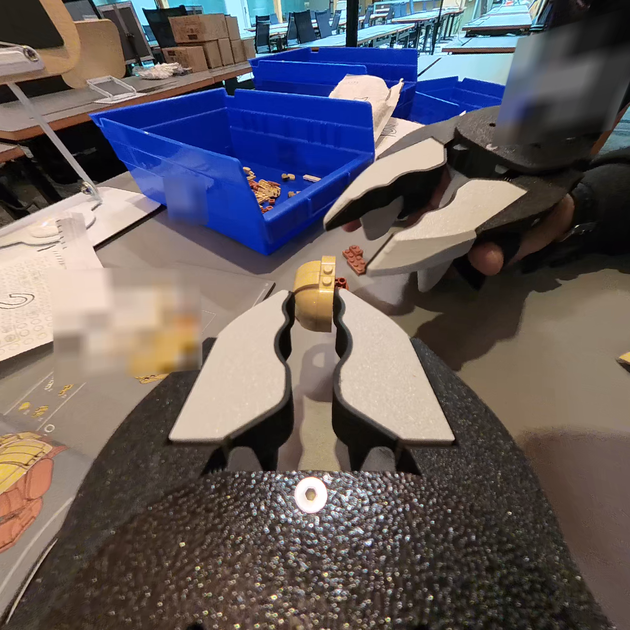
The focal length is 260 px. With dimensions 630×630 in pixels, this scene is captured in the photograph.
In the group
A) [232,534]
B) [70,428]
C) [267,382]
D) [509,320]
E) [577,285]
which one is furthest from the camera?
[577,285]

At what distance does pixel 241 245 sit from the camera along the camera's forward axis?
1.021 ft

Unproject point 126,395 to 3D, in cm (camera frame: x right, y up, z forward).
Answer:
(-13.5, -5.7, 18.9)

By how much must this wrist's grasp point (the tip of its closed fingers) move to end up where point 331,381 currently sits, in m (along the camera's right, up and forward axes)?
(0.013, -0.059, 0.049)

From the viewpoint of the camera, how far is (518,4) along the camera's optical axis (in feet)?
13.770

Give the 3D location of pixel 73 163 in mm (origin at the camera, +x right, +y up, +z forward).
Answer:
(-337, 211, 369)

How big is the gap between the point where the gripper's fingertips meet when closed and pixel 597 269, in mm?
293

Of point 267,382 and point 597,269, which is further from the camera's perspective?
point 597,269

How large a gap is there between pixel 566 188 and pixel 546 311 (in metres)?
0.124

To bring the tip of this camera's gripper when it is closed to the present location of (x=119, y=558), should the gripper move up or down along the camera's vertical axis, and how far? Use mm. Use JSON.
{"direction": "down", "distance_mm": 49}

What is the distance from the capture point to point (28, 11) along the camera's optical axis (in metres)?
0.297

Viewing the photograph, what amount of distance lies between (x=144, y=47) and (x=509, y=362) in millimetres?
3208

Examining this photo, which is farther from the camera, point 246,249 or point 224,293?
point 246,249

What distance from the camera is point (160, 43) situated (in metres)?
2.085

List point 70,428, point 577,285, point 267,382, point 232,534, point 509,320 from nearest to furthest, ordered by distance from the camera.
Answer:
point 232,534 → point 267,382 → point 70,428 → point 509,320 → point 577,285

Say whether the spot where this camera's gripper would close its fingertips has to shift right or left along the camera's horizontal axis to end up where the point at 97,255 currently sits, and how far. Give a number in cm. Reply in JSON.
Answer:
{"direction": "left", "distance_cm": 25.6}

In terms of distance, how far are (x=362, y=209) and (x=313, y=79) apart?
1.627ft

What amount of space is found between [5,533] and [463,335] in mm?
279

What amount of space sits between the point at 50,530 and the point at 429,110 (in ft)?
2.823

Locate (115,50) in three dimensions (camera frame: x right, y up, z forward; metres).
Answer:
(-1.031, 1.364, 1.362)

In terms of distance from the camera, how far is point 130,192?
0.420 metres

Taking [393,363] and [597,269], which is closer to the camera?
[393,363]

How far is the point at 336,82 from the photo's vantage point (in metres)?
0.478

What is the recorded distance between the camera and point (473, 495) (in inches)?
2.08

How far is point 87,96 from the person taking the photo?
1.464 meters

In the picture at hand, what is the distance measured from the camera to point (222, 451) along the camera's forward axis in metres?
0.062

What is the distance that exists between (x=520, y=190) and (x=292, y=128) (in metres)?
0.357
